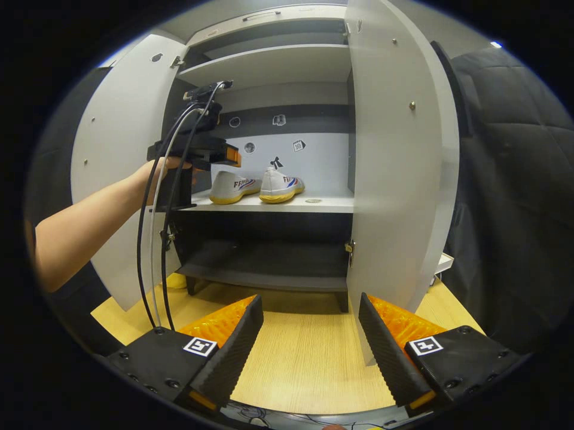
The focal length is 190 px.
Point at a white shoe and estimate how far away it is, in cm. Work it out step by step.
Location: (282, 186)
Endpoints: (261, 181), (293, 195)
Size in the image = √((293 - 261)² + (195 - 181)²) = 35 px
Real size ≈ 7.0 cm
Depth = focal length × real size / size in the image = 190 × 7.0 / 35 = 38.0 cm
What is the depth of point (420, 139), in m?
0.11
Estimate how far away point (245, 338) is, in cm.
9.1
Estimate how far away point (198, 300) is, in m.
0.44
